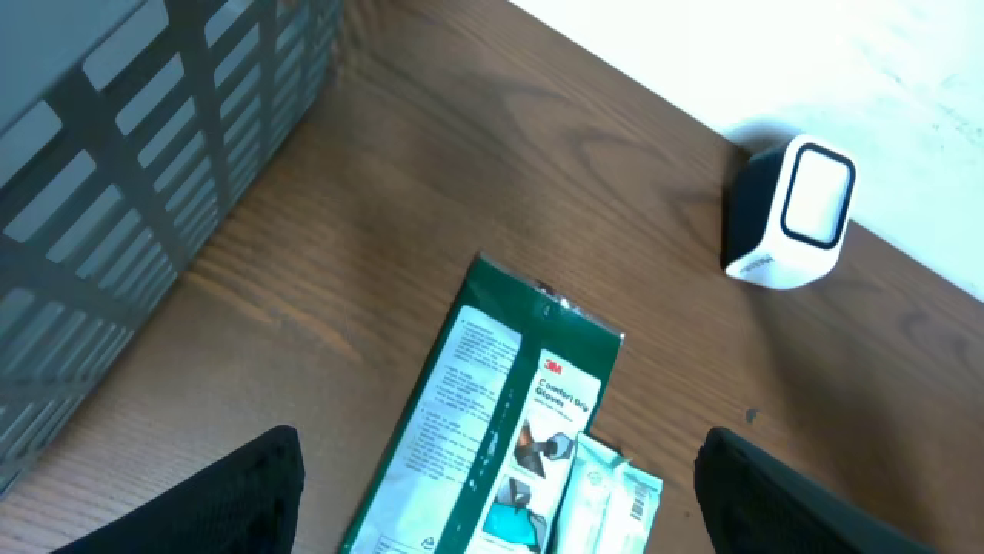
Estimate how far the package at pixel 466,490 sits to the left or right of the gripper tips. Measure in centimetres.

left: 1.9 cm

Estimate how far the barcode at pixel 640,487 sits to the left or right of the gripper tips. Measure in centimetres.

right: 11.1 cm

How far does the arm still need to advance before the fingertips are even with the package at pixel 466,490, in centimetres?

16.7 cm

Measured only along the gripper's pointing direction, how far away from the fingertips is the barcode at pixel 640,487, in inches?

7.9 in

